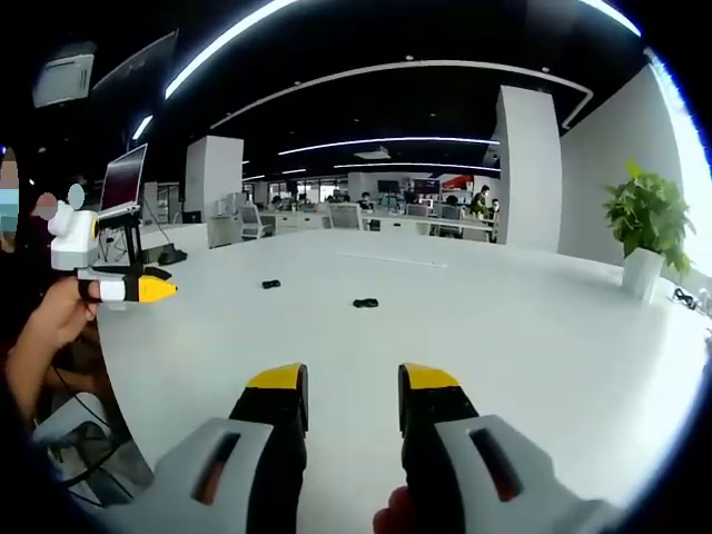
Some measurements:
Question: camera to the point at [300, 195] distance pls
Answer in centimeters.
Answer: Close to 495.2cm.

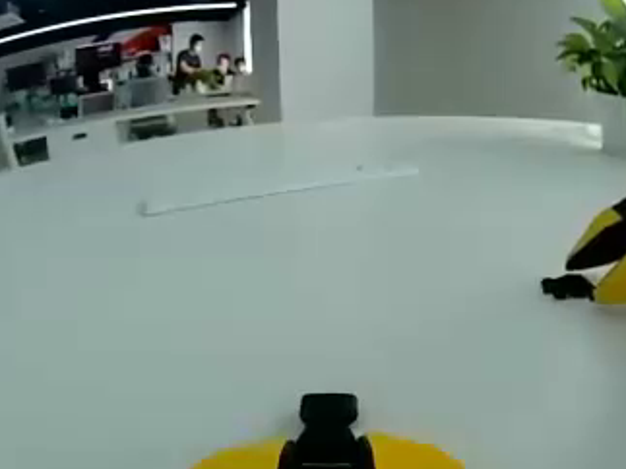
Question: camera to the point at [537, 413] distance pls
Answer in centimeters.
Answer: Close to 12.3cm.

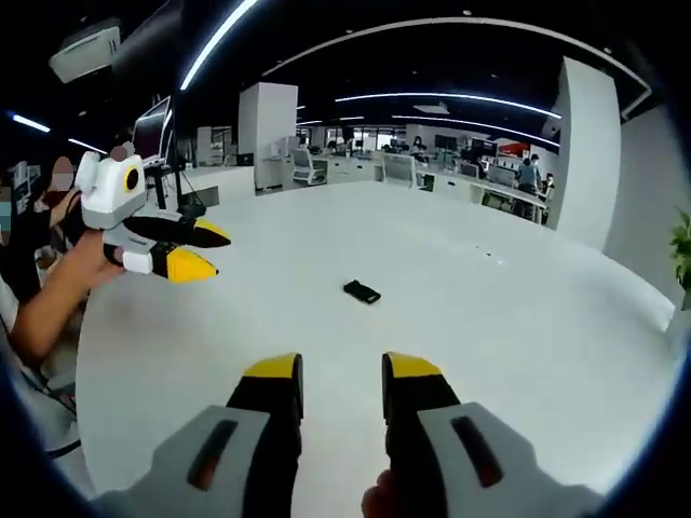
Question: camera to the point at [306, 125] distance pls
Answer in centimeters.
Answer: Close to 500.5cm.

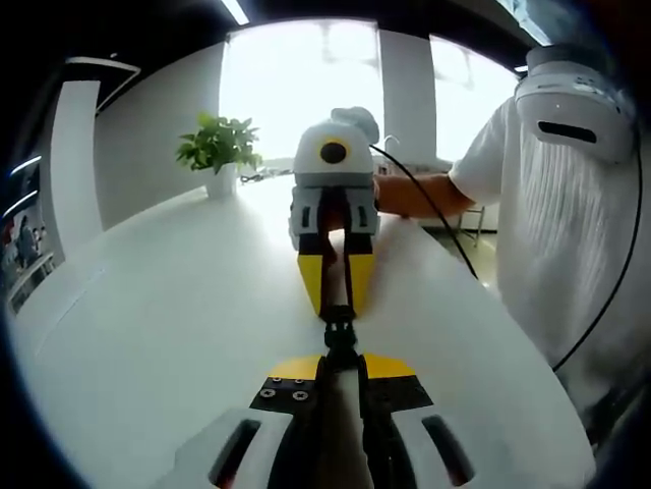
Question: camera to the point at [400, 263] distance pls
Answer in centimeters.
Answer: Close to 23.4cm.

